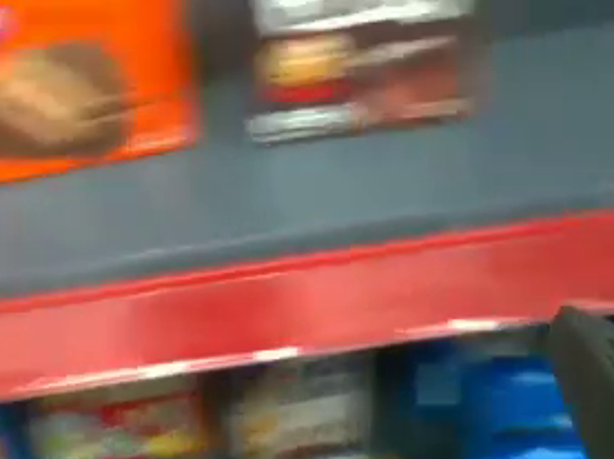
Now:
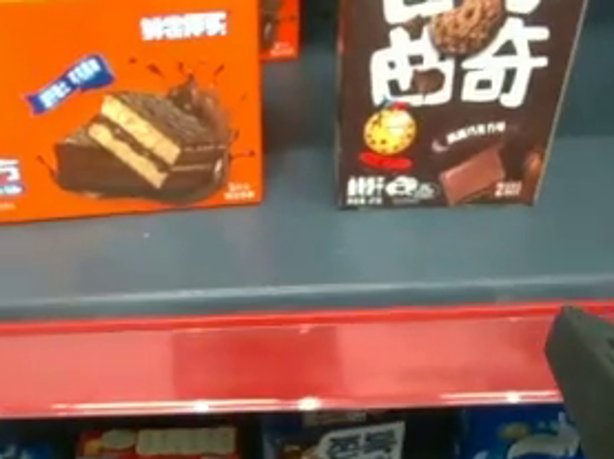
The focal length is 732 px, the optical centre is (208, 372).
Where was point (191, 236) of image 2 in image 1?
[116, 193]
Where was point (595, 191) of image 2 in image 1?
[533, 97]
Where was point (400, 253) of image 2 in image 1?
[337, 190]
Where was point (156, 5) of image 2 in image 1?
out of view
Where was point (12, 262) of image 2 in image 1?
out of view
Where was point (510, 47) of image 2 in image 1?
out of view
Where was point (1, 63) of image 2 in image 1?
out of view
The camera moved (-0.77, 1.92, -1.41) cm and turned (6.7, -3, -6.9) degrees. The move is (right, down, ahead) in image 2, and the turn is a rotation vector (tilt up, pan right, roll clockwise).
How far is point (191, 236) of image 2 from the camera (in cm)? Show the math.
Same point in image 1: (116, 193)
Lens distortion: small
Corrected for the turn = (116, 193) rotated by (-6.7, 3, 6.9) degrees = (173, 275)
Shift in y = 275 - 236 = 39 px
Pixels from centre = 275 - 372 = -97 px
Depth = (focal length × move down - pixels from centre × move ahead) / shift = (732 × 1.92 - (-97) × (-1.41)) / 39 = (1405.44 - 136.77) / 39 = 1268.67 / 39 = 32.5 cm
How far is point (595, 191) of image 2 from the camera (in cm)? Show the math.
Same point in image 1: (533, 97)
Lens distortion: small
Corrected for the turn = (533, 97) rotated by (-6.7, 3, 6.9) degrees = (594, 227)
Shift in y = 227 - 191 = 36 px
Pixels from centre = 227 - 372 = -145 px
Depth = (focal length × move down - pixels from centre × move ahead) / shift = (732 × 1.92 - (-145) × (-1.41)) / 36 = (1405.44 - 204.45) / 36 = 1200.99 / 36 = 33.4 cm
